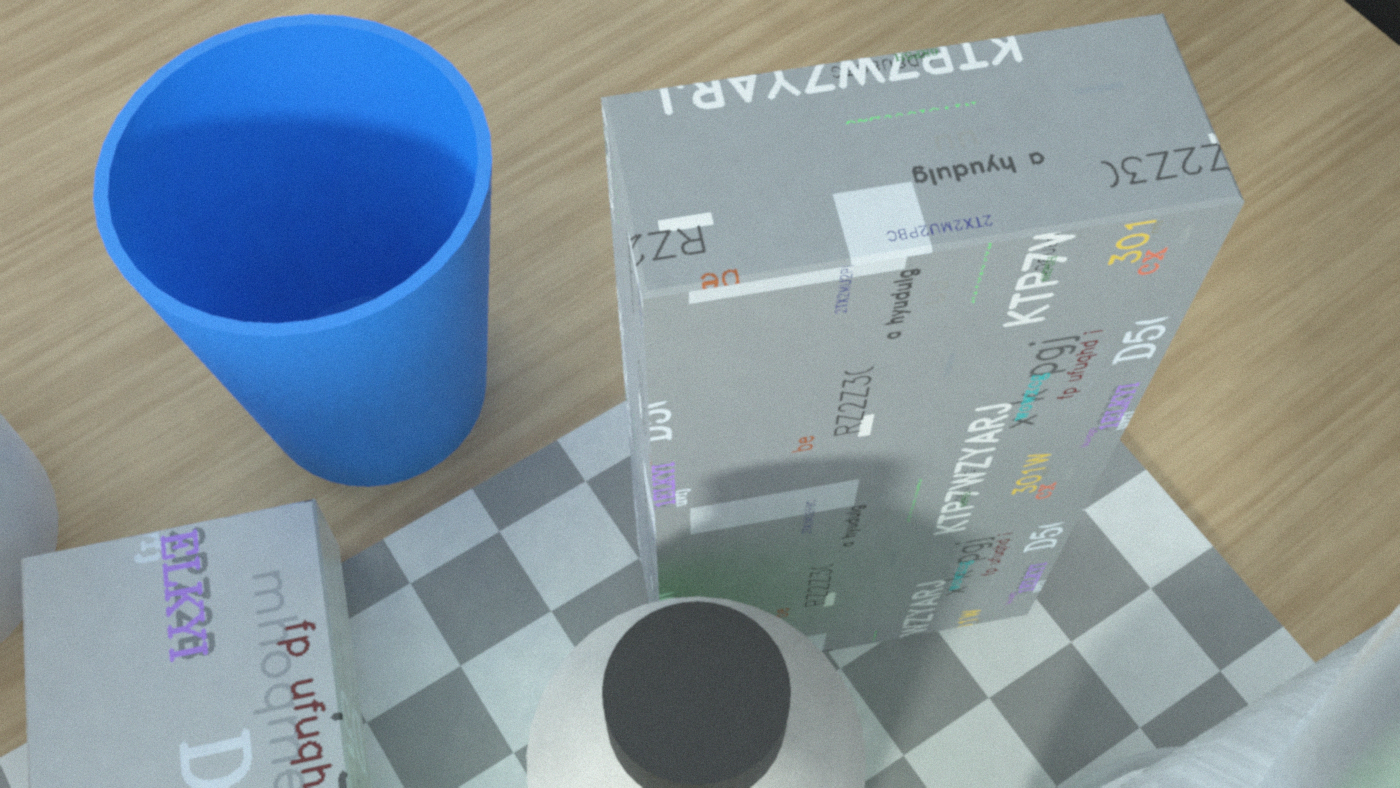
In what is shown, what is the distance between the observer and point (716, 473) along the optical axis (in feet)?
0.930

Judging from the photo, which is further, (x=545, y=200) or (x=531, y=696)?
(x=545, y=200)

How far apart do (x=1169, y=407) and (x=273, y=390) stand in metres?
0.230

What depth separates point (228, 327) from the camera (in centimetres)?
31.7

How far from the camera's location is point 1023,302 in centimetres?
25.0

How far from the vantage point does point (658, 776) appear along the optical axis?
0.803ft

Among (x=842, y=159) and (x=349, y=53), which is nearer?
(x=842, y=159)

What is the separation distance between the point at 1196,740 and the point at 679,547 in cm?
10.3

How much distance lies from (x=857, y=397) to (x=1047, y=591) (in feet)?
0.482

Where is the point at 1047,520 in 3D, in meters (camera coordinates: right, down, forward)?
(0.073, 0.027, 0.336)

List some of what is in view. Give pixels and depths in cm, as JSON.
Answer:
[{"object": "cup", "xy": [311, 227], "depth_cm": 40.5}]

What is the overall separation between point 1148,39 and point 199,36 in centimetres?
32.4

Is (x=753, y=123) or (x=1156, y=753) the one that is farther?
(x=1156, y=753)

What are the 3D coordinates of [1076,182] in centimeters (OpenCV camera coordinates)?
(5.6, -3.2, 23.6)

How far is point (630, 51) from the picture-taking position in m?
0.477

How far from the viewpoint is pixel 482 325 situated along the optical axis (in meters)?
0.380

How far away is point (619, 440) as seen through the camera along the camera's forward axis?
1.354 ft

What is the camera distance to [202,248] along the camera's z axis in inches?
14.86
